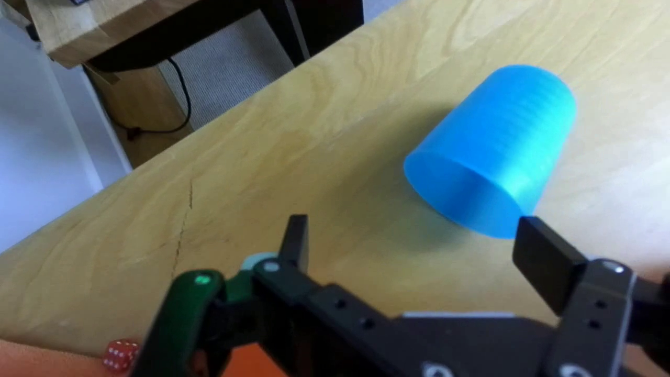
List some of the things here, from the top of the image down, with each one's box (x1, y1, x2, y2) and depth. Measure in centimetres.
- black cable: [108, 58, 192, 140], 120.3 cm
- blue plastic cup: [404, 65, 576, 238], 18.7 cm
- red die: [103, 339, 139, 372], 24.4 cm

